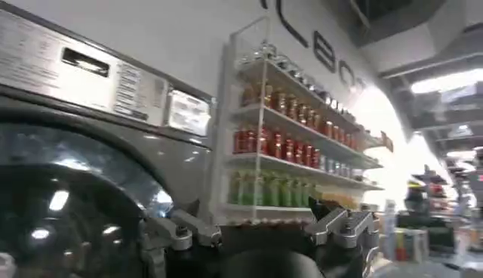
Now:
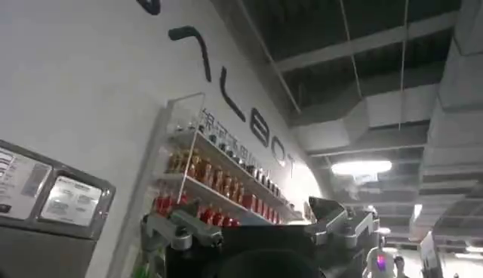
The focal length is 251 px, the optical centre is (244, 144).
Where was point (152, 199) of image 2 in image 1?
[232, 133]
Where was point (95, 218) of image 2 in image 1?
[209, 129]
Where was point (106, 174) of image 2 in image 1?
hidden
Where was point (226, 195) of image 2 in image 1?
[303, 123]
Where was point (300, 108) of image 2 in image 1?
[369, 22]
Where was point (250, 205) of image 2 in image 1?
[326, 132]
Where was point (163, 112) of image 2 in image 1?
[227, 49]
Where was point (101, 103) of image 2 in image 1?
[171, 47]
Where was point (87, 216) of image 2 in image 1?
[201, 127]
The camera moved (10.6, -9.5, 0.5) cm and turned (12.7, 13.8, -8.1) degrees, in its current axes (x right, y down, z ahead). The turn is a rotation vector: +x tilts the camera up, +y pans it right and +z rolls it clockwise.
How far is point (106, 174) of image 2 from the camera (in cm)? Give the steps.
Same point in image 1: hidden, so can't triangulate
Depth by eye ≈ 149.8 cm
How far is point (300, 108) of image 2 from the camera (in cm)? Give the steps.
Same point in image 1: (369, 22)
Lens distortion: small
With the camera's turn undone = (369, 22) rotated by (-12.7, -13.8, 8.1) degrees = (304, 104)
Disparity in x = 304 - 300 = 4 px, too small to triangulate
Depth by eye ≈ 484.6 cm
